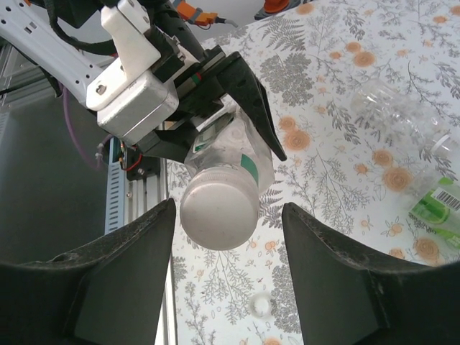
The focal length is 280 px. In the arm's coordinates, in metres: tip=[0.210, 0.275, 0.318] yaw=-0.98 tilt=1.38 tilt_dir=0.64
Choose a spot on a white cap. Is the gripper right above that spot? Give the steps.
White cap: pixel (219, 205)
Going straight down, the gripper lands at: (228, 207)
Gap right in the picture ≈ -0.001 m
Gap up in the picture ≈ -0.003 m
Picture right, in the arm's axes = (cos(yaw), sin(yaw)) = (cos(-0.98), sin(-0.98)) = (0.557, -0.830)
Picture up, in the arm's axes = (-sin(yaw), cos(yaw)) = (0.830, 0.557)
Move = gap right * picture right + gap up * picture up = -0.001 * (0.557, -0.830) + (-0.003) * (0.830, 0.557) = (-0.003, -0.001) m
Target = tip + move = (0.210, 0.275) + (-0.003, -0.001) = (0.207, 0.274) m
Length of the move = sqrt((-0.003)^2 + (-0.001)^2) = 0.003 m
Lined up (within 0.02 m)? 0.003 < 0.02, so yes
